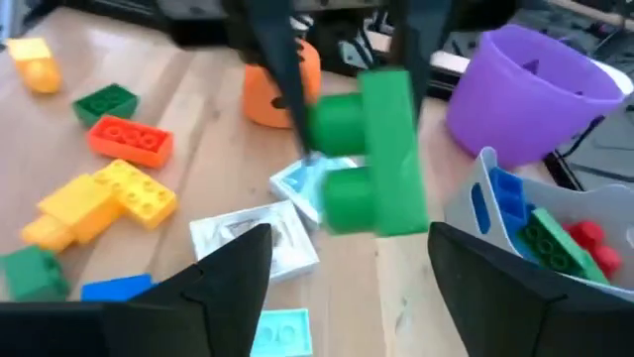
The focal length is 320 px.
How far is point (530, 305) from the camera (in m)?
0.061
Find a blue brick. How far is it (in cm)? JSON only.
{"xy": [120, 289], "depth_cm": 20.3}
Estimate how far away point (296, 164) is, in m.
0.328
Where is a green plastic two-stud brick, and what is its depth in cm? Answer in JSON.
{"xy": [362, 122], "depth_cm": 12.2}
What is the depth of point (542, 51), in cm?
44.3
